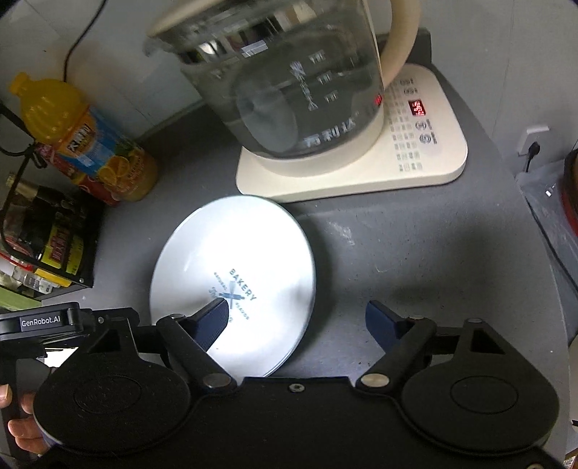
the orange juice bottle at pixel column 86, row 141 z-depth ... 249mm.
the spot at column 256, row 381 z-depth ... 58mm.
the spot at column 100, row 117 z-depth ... 263mm.
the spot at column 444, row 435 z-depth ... 35mm.
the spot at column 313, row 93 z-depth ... 151mm.
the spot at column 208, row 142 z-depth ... 350mm.
